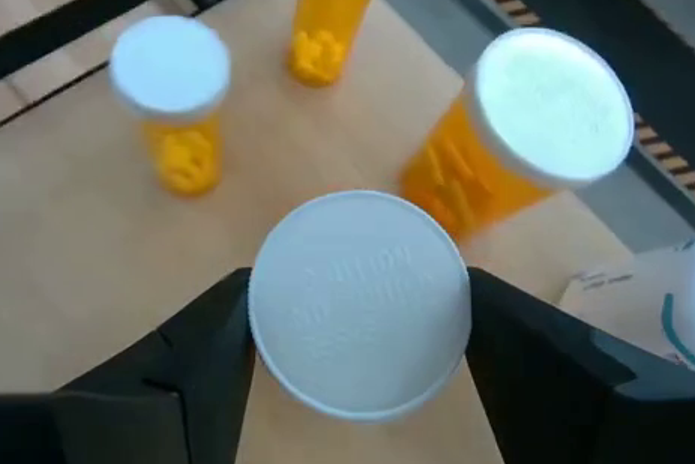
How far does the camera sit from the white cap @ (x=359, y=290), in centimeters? 9.3cm
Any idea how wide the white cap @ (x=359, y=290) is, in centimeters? 4.2cm
